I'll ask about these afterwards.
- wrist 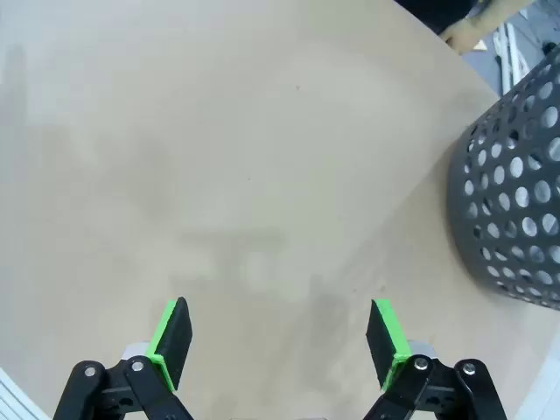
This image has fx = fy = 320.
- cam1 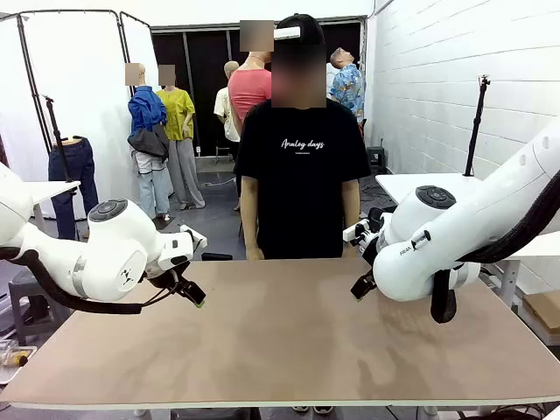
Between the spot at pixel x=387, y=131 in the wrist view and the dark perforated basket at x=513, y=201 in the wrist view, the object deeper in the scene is the spot at pixel x=387, y=131 in the wrist view.
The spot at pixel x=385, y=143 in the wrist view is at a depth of 27.9 cm.
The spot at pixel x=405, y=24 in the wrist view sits 30.6 cm from the camera.
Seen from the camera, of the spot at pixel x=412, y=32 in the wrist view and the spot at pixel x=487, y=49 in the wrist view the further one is the spot at pixel x=487, y=49 in the wrist view.
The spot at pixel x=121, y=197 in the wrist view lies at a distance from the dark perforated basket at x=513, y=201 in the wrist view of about 29.9 cm.
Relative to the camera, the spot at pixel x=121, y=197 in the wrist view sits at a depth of 23.3 cm.
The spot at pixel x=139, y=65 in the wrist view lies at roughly 24.7 cm from the camera.
